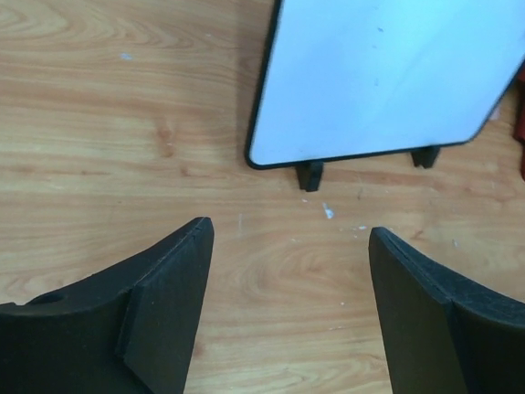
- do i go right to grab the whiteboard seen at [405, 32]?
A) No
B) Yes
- B)
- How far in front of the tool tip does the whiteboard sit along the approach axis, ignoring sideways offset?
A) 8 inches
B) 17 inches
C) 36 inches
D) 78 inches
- A)
